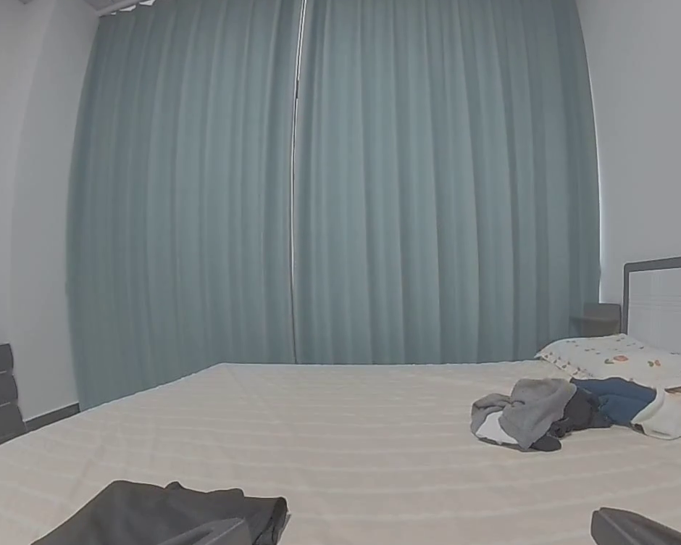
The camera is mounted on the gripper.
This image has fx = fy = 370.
Euclidean the spot at (x=144, y=340)–the spot at (x=144, y=173) (centimeters):
102
camera depth of the spot at (x=144, y=340) (centimeters):
223
the spot at (x=266, y=459) camera range (centimeters):
67
range the spot at (x=231, y=367) to the spot at (x=191, y=356) (centimeters):
59
